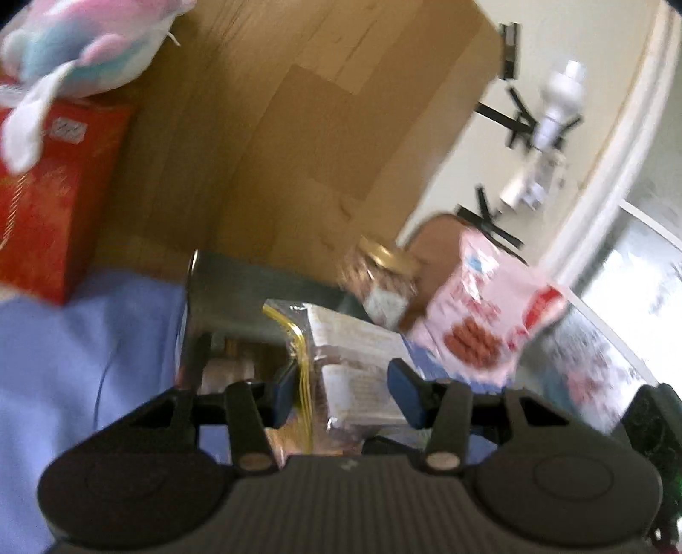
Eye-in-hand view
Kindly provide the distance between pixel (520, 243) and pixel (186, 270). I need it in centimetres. roughly 62.5 centimetres
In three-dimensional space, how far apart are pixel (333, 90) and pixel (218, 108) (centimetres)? roughly 13.4 centimetres
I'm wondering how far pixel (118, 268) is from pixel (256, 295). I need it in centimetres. roughly 19.7 centimetres
